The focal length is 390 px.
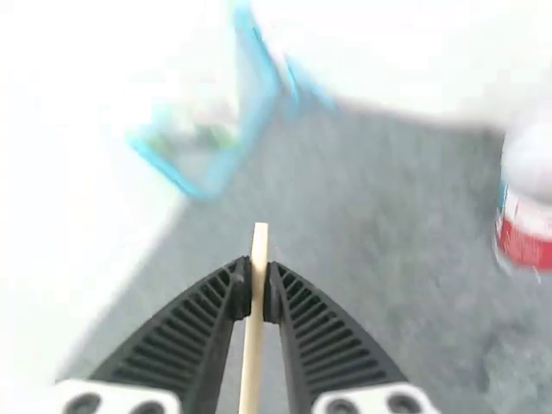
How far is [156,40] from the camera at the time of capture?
45.0 centimetres

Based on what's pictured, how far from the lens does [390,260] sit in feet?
1.251

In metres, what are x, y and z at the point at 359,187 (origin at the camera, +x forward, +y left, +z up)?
(0.439, -0.085, 0.023)

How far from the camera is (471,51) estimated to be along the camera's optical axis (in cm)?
38.5

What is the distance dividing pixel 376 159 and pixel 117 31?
1.034 ft

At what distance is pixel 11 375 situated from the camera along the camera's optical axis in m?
0.415

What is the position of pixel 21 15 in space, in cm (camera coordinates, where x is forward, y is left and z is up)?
(34.4, 23.4, 17.1)

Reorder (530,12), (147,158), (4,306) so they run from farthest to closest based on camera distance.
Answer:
(147,158) > (4,306) > (530,12)

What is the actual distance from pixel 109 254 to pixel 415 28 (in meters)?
0.427

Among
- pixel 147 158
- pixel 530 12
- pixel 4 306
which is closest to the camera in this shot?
pixel 530 12

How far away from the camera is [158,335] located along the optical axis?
0.093 m

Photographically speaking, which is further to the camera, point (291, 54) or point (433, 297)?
point (291, 54)

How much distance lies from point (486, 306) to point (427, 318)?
0.160 feet

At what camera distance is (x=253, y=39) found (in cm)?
54.5

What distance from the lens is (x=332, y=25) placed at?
1.472ft

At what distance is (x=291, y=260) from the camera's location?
0.422 m

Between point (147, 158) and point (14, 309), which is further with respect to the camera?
point (147, 158)

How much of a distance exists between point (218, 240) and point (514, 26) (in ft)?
1.222

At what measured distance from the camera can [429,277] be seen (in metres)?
0.359

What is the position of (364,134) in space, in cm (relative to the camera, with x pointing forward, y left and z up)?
(47.8, -9.8, 8.9)

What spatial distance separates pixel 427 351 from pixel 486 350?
4.5cm

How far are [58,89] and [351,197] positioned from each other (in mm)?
321
